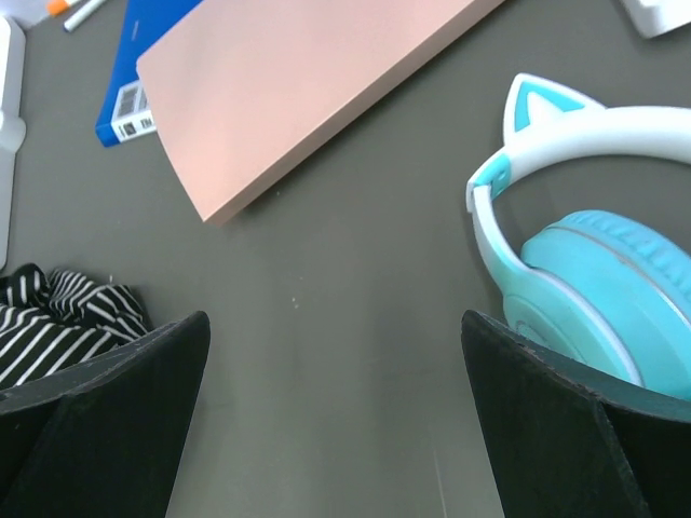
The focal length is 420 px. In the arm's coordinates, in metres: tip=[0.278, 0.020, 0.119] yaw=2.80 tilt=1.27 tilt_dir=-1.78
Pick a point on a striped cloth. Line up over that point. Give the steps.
Striped cloth: pixel (61, 318)
Going straight down, the gripper lands at: (411, 360)
Offset right in the image ~ -0.259 m
Offset up in the image ~ 0.039 m
Image right, in the arm's axes = (cos(yaw), sin(yaw)) = (cos(2.80), sin(2.80)) = (-0.942, 0.335)
Image up, in the arm's axes = (-sin(yaw), cos(yaw)) = (-0.335, -0.942)
Move = offset right * image right + offset up * image up = -0.259 * (-0.942, 0.335) + 0.039 * (-0.335, -0.942) = (0.231, -0.124) m
Goal = tip + move = (0.278, 0.020) + (0.231, -0.124) = (0.509, -0.104) m
Distance to move = sqrt(0.231**2 + (-0.124)**2) = 0.262 m
Lined up to begin with (within 0.02 m)? 0.262 >= 0.02, so no
